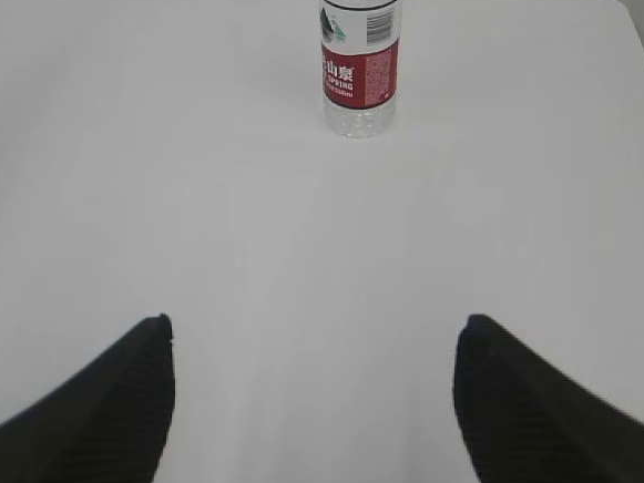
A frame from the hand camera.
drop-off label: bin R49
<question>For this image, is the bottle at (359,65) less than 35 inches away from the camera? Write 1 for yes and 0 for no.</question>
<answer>1</answer>
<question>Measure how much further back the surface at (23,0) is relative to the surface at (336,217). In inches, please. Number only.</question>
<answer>7.9</answer>
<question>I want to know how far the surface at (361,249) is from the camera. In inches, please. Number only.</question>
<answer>15.7</answer>
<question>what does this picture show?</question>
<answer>it shows a gripper's two dark fingers over a light grey surface, with a partly visible red and white labelled bottle further off.</answer>
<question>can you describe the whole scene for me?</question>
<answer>a bottle with a red and white label stands on a plain pale grey surface, cut off by the top edge of the photo. two dark gripper fingers reach in from the bottom corners. the surface between them is empty.</answer>
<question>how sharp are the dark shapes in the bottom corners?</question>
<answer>pretty blurry, out of focus</answer>
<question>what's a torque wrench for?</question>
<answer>it tightens a bolt or nut to a set amount of turning force.</answer>
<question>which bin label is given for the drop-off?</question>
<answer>bin R49</answer>
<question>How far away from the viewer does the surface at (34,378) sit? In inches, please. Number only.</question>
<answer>13.8</answer>
